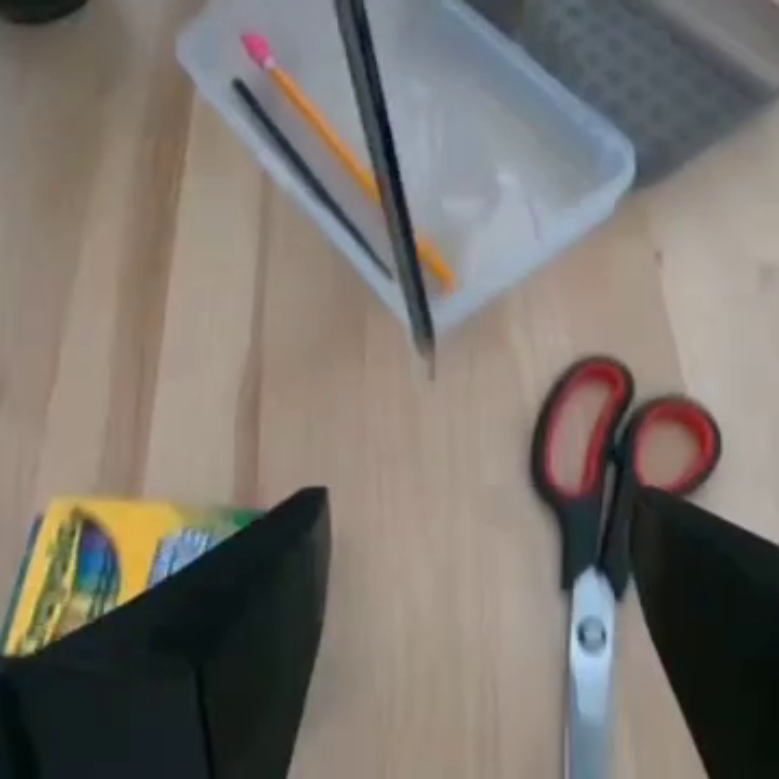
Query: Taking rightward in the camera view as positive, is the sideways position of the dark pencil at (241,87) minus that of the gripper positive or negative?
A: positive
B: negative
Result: B
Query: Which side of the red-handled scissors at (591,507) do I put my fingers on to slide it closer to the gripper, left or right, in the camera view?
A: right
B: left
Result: A
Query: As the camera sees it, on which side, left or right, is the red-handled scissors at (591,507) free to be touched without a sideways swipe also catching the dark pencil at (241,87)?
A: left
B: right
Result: B
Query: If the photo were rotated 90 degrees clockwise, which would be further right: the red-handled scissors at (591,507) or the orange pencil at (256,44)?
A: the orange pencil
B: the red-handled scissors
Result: A
